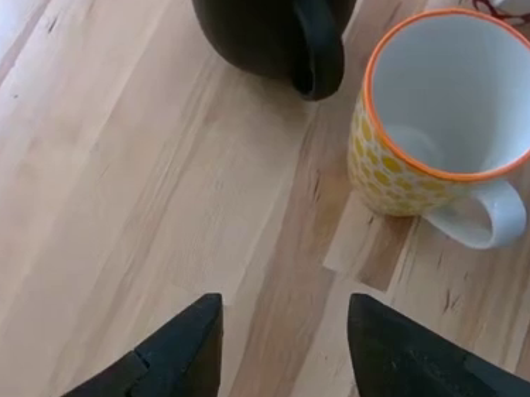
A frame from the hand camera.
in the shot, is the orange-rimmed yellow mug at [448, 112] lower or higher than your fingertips higher
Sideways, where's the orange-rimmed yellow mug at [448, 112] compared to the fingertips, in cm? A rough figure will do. right by 11 centimeters
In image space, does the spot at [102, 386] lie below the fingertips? yes
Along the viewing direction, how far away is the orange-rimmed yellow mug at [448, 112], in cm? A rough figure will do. 27 centimeters
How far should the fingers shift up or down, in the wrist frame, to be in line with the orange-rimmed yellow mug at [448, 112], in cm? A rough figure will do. up by 3 centimeters
